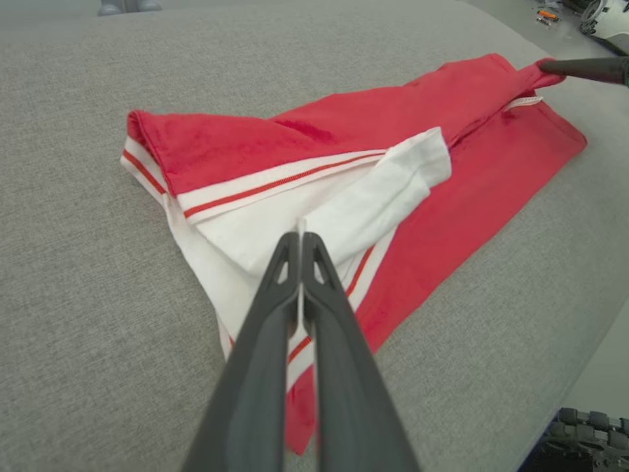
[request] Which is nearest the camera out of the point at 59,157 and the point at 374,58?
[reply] The point at 59,157.
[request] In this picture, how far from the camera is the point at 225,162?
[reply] Roughly 7.0 inches.
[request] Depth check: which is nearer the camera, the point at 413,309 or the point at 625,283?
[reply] The point at 413,309.
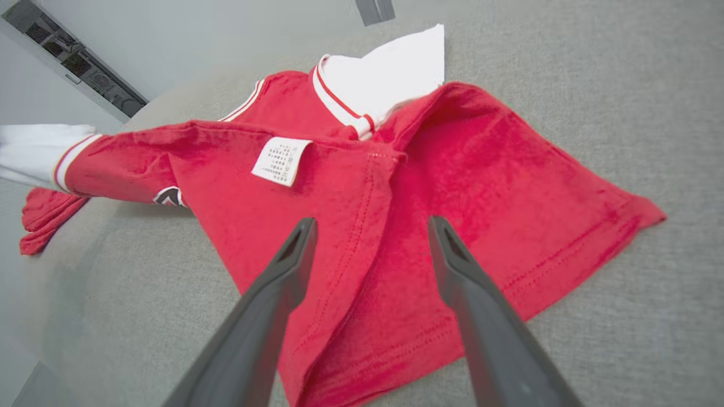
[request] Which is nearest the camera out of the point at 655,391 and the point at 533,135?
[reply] The point at 655,391.
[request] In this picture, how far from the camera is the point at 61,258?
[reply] Roughly 13.2 inches.
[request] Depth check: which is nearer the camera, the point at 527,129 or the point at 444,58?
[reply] The point at 527,129.
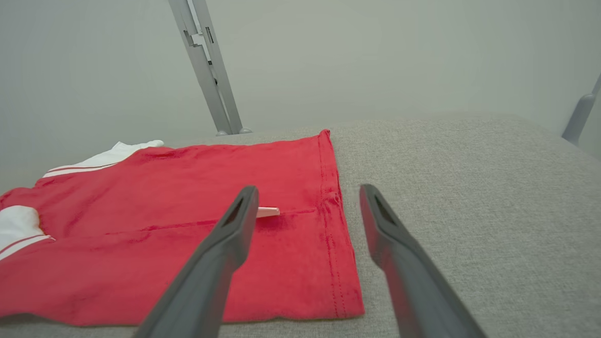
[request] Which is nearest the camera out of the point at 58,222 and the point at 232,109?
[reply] The point at 58,222.
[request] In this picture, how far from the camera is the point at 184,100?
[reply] Roughly 27.4 inches.
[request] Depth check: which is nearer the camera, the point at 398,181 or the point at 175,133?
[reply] The point at 398,181.
